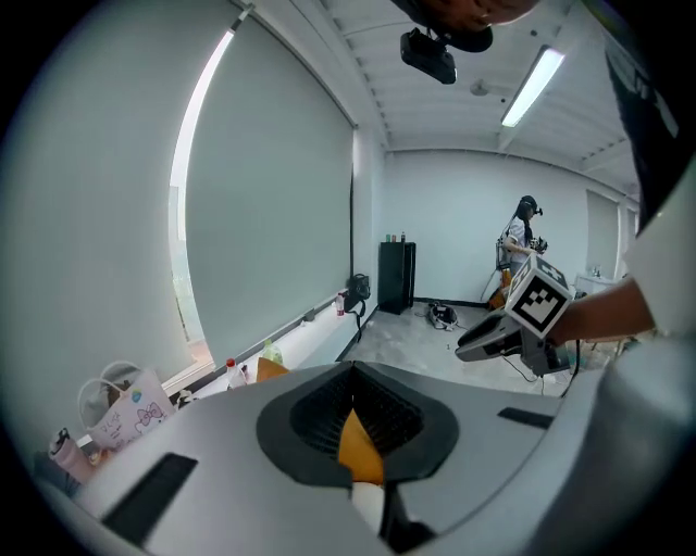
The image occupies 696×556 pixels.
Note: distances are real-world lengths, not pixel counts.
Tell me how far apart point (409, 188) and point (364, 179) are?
1068 mm

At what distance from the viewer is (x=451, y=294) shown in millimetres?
2562

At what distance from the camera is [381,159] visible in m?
2.144

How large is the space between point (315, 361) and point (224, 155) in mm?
1197

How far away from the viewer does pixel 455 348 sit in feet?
4.833

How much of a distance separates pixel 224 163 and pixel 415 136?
9.735 ft

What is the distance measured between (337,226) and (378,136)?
5.632ft

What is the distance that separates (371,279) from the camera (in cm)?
210.3

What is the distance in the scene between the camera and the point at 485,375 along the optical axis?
105.4 centimetres

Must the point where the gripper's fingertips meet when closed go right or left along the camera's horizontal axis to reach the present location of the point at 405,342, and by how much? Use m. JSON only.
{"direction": "right", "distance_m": 0.563}

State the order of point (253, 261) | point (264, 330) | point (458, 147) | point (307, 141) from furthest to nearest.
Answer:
point (458, 147) > point (307, 141) > point (264, 330) > point (253, 261)

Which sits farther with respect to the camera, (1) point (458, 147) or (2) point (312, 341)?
(1) point (458, 147)

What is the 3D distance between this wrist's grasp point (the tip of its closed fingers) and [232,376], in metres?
0.650

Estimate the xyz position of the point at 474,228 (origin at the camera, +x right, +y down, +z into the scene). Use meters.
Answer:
(1.987, -0.837, 2.224)

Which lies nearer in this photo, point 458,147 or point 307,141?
point 307,141

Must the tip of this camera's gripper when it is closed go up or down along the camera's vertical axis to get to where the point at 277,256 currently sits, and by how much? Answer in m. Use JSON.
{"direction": "up", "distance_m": 0.192}

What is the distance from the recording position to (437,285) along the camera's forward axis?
2612mm

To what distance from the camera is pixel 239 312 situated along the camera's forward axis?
0.694 meters

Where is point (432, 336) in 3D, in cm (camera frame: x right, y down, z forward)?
(92.9, 64.8, 172.9)

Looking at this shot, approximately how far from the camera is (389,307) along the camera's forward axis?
95.62 inches

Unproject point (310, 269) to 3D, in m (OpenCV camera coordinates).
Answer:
(-0.317, -0.080, 1.239)

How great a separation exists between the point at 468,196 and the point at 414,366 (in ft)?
8.664

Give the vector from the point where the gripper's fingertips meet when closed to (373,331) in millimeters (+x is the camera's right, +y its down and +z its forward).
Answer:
(251, 560, 1772)

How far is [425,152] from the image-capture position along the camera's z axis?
7.235ft

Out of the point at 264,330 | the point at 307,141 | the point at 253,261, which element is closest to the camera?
the point at 253,261

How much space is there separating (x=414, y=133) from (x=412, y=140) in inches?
5.26
